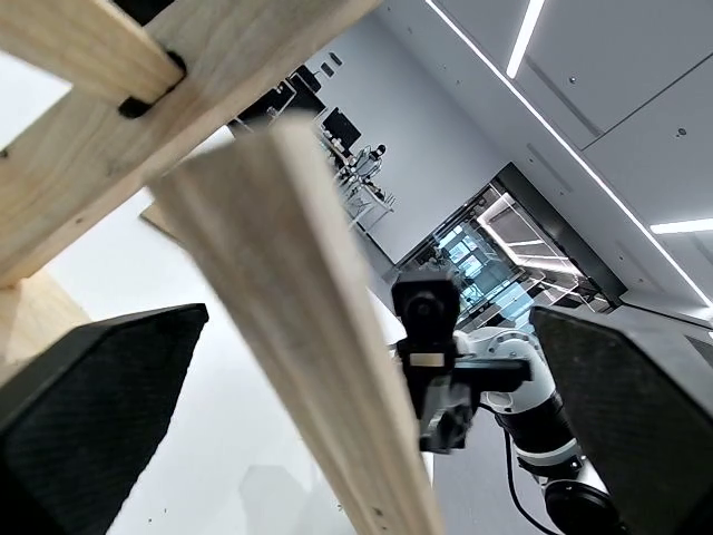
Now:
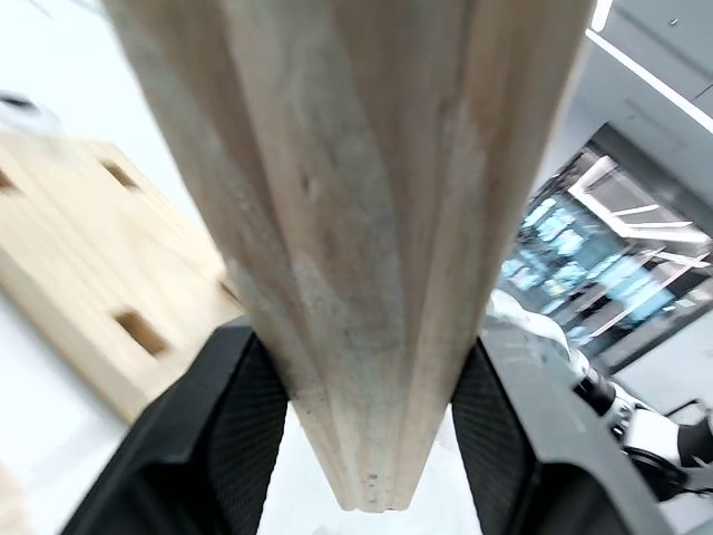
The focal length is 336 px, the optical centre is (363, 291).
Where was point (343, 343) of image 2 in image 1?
moved
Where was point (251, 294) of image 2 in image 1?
moved
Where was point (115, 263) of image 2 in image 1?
out of view
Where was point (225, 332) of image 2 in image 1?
on the gripper
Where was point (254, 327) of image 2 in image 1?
moved
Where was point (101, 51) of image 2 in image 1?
out of view
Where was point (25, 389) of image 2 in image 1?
out of view
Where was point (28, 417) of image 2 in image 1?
out of view
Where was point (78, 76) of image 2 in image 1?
out of view
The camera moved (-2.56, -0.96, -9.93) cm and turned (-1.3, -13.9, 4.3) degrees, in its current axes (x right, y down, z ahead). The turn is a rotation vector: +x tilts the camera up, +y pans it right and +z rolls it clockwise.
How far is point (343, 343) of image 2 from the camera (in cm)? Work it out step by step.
Match in image 1: it moved, so can't triangulate
Estimated depth ≈ 6.6 cm
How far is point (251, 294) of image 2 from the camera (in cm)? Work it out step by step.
Match in image 1: it moved, so can't triangulate
Estimated depth ≈ 6.1 cm
